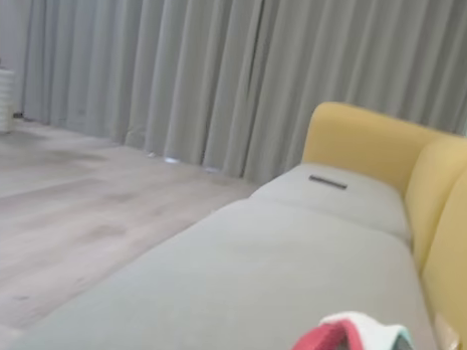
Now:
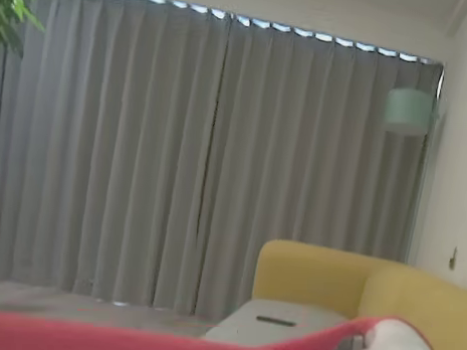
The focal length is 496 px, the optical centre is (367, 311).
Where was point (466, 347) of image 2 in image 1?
out of view
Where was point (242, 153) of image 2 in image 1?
[299, 2]
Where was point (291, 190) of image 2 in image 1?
[348, 49]
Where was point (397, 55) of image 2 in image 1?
out of view
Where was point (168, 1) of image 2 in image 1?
out of view
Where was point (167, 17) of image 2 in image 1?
out of view
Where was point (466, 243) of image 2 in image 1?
out of view
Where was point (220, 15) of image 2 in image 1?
out of view
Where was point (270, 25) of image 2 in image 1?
out of view
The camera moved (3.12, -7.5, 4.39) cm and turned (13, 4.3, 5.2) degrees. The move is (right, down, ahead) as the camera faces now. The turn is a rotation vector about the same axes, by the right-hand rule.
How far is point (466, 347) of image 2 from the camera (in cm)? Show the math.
In image 1: out of view, so can't triangulate
Estimated depth: about 78.9 cm
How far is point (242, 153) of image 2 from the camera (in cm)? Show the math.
In image 1: (299, 2)
Lens distortion: small
With the camera's turn undone = (299, 2) rotated by (-13, -4.3, -5.2) degrees = (249, 146)
Parallax in x = 249 - 242 = 7 px, too small to triangulate
Estimated depth: about 343.7 cm
